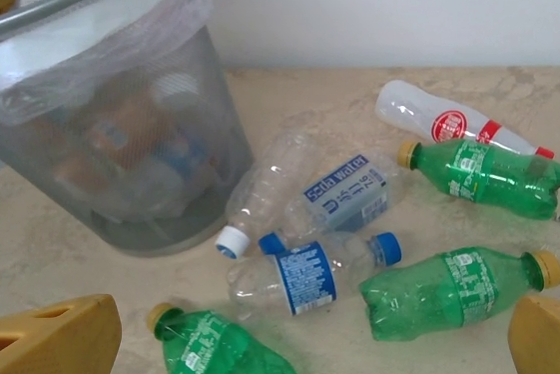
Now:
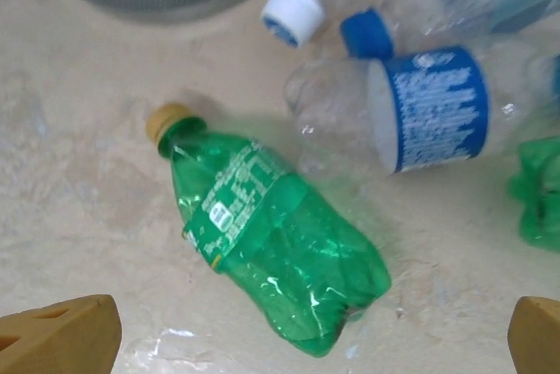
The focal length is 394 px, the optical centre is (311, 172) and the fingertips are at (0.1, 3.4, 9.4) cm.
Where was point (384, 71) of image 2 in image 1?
[275, 257]
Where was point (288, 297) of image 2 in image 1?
out of view
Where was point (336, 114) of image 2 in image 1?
[254, 284]
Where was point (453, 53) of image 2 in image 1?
[310, 244]
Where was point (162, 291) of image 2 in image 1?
out of view
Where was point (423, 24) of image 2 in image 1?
[298, 234]
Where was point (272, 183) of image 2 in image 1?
[222, 330]
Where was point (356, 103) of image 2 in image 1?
[262, 276]
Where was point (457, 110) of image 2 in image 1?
[313, 269]
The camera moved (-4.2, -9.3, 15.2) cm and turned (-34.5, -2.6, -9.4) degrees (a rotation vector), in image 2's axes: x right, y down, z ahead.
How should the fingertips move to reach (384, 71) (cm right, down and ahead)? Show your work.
In image 1: (275, 257)
Lens distortion: small
With the camera's turn undone = (275, 257) rotated by (34.5, 2.6, 9.4) degrees = (298, 5)
Shift in x = 298 - 384 = -86 px
Pixels from centre = 298 - 311 = -13 px
Depth = (focal length * move right - pixels from centre * move ahead) / shift = (394 * (-4.2) - (-13) * 15.2) / (-86) = (-1654.8 - (-197.6)) / (-86) = -1457.2 / (-86) = 16.9 cm
Right of the camera = (x - centre x) * depth / focal length = (384 - 311) * 16.9 / 394 = 3.1 cm
Down from the camera = (y - centre y) * depth / focal length = (71 - 172) * 16.9 / 394 = -4.3 cm
From the fingertips = (right, down, depth) - fingertips = (3.1, -4.3, 16.9) - (0.1, 3.4, 9.4) = (3.0, -7.7, 7.5) cm
If I closed now, would that point be between the fingertips? no
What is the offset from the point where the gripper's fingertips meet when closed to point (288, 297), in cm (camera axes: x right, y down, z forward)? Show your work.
In image 1: out of view, so can't triangulate
Estimated depth: about 18.4 cm
Right of the camera = (x - centre x) * depth / focal length = (288 - 311) * 18.4 / 394 = -1.1 cm
Down from the camera = (y - centre y) * depth / focal length = (297 - 172) * 18.4 / 394 = 5.8 cm
From the fingertips = (right, down, depth) - fingertips = (-1.1, 5.8, 18.4) - (0.1, 3.4, 9.4) = (-1.2, 2.4, 9.0) cm
If I closed now, would that point be between the fingertips? no
